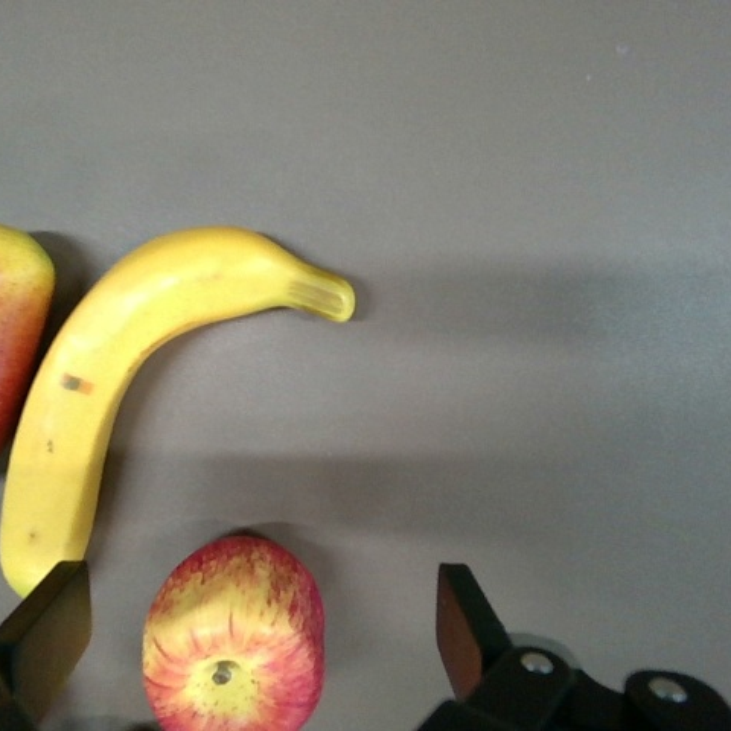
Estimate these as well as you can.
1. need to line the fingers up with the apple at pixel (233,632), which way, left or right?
left
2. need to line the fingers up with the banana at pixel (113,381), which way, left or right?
left
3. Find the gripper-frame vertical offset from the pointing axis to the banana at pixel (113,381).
up 5.3 centimetres
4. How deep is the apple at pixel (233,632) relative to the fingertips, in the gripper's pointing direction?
about 3.3 centimetres
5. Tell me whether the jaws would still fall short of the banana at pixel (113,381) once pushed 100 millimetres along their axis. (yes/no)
no
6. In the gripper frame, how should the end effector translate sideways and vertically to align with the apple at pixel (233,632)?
left 1.2 centimetres, down 3.0 centimetres
